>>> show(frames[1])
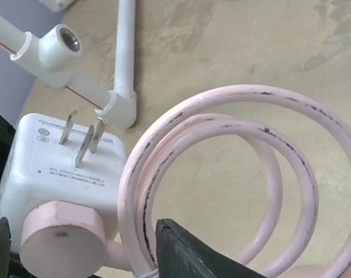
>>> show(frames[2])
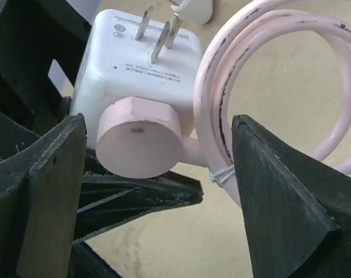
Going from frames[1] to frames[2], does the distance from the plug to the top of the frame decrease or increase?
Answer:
Decrease
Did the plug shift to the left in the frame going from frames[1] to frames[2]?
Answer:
No
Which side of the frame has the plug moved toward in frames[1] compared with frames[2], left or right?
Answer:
Left
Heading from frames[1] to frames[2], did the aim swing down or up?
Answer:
Down
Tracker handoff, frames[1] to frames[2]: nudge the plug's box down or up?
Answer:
Up
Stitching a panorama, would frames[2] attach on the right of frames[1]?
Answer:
No
